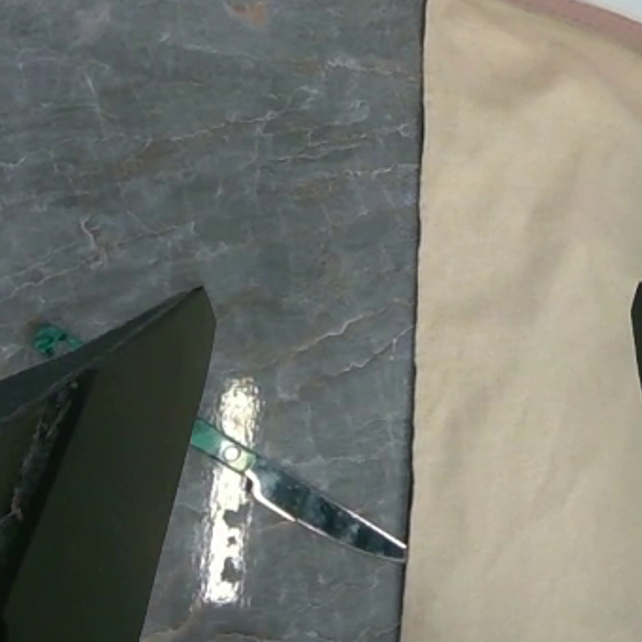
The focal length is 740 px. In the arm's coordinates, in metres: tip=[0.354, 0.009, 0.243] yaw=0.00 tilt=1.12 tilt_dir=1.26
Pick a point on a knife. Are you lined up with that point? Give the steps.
Knife: at (277, 490)
Spot straight below the gripper: (161, 317)
Gap right in the image ≈ 0.061 m
Gap up in the image ≈ -0.084 m
Image right, in the arm's axes = (cos(yaw), sin(yaw)) = (cos(0.00), sin(0.00)) = (1.000, 0.000)
Image up, in the arm's axes = (-sin(yaw), cos(yaw)) = (0.000, 1.000)
Move = gap right × image right + gap up × image up = 0.061 × (1.000, 0.000) + (-0.084) × (0.000, 1.000) = (0.061, -0.084) m
Target = tip + move = (0.354, 0.009) + (0.061, -0.084) = (0.415, -0.075) m
Length of the move = √(0.061² + (-0.084)²) = 0.104 m
Lined up (within 0.02 m)? 0.104 ≥ 0.02, so no
